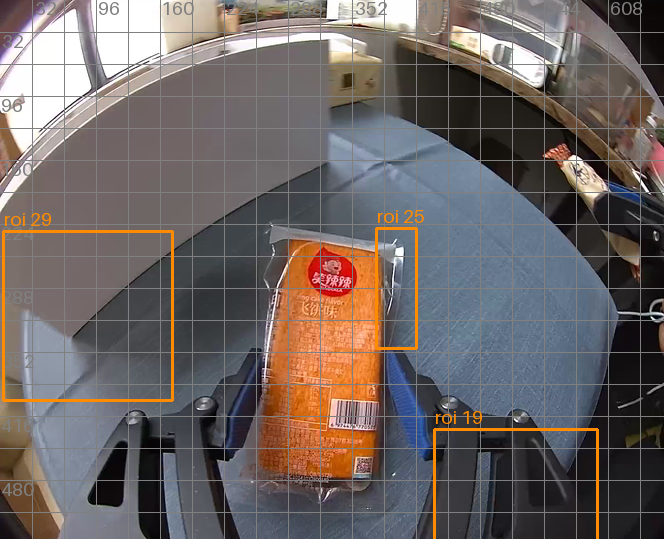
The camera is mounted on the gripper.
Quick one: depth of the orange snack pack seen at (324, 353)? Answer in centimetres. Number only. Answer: 11.9
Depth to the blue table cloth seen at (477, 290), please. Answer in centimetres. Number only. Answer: 15.8
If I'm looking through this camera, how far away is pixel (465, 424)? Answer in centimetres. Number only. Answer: 6.4
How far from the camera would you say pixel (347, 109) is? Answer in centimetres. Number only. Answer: 29.7
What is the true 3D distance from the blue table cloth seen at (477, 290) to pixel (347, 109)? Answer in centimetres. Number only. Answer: 30.0
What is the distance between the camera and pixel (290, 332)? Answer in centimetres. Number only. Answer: 12.2
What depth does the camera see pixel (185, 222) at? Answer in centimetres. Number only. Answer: 15.9
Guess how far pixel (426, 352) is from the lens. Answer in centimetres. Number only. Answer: 13.7
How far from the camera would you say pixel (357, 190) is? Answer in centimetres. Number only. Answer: 20.2
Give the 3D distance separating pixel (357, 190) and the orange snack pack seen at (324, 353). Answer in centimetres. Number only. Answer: 14.3
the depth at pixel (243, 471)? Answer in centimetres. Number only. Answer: 10.1
